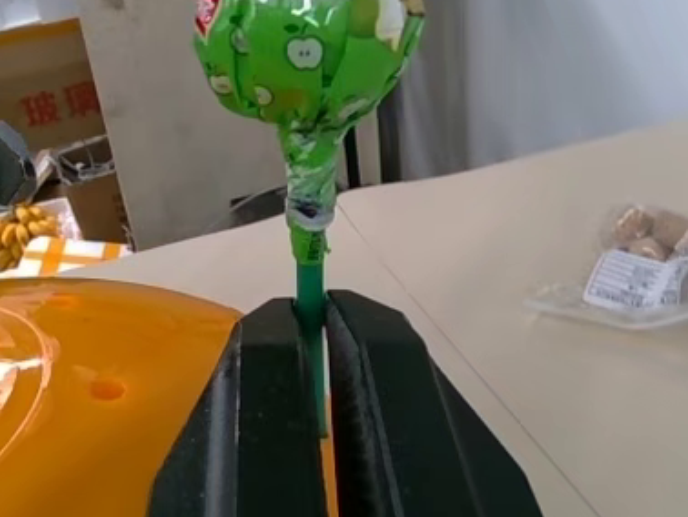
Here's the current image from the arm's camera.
- nearest pick (the green-wrapped round lollipop at pixel (310, 30), the spot at pixel (577, 359)): The green-wrapped round lollipop at pixel (310, 30).
- farther of the spot at pixel (486, 506) and the spot at pixel (588, 19): The spot at pixel (588, 19).
- the spot at pixel (676, 324) distance to camera: 475 millimeters.
- camera-to-spot at pixel (355, 343) distance: 82 millimeters.
- the spot at pixel (366, 324)-to-spot at pixel (628, 304) depth gap: 350 millimeters.
- distance the green-wrapped round lollipop at pixel (310, 30) to the spot at pixel (486, 506): 60 millimeters.
